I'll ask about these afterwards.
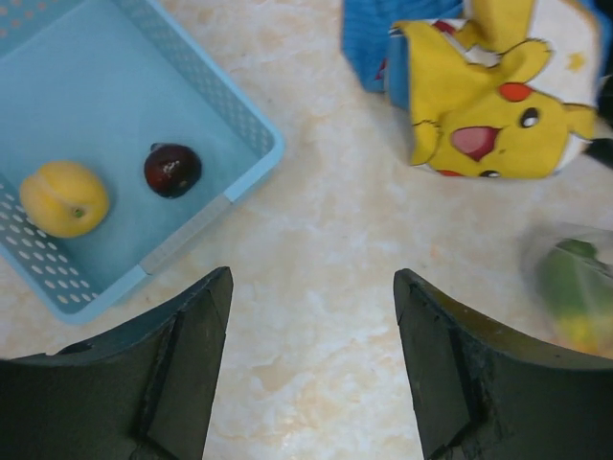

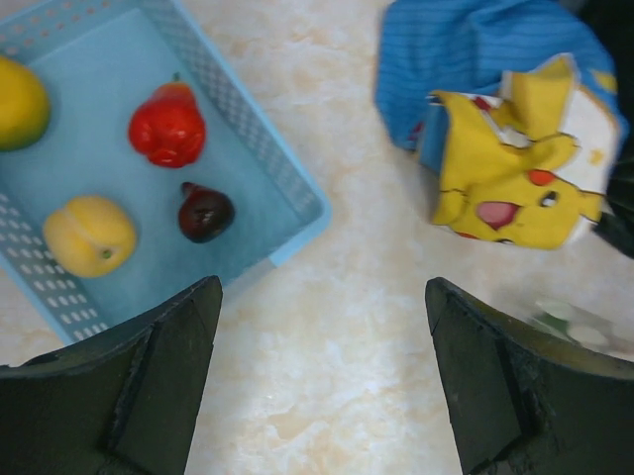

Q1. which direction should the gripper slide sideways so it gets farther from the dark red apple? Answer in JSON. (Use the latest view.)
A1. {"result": "right"}

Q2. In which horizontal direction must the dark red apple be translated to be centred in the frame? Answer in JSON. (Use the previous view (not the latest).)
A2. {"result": "right"}

